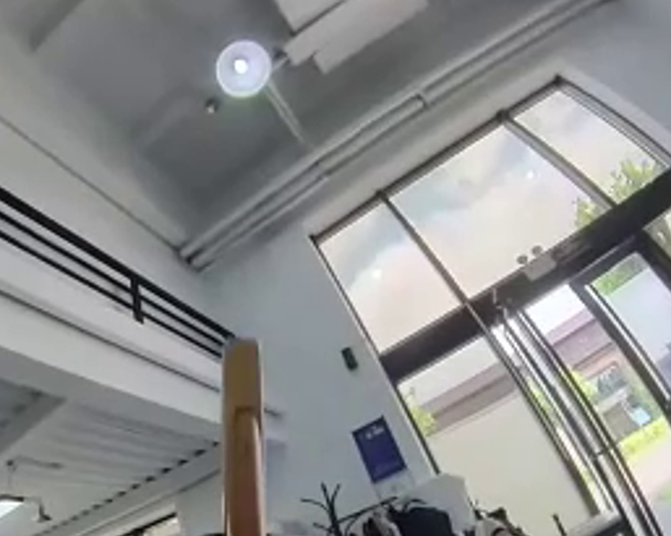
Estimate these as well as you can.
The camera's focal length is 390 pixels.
### What's the distance to the point at 22,320 from the camera position? I need it in metres. Digits only.
1.40

### How far off is the point at 317,492 from whoever took this picture? I need it in metres. Digits only.
2.83

### Tell me if the point at 168,315 is nearer to the camera than 2 m.
no

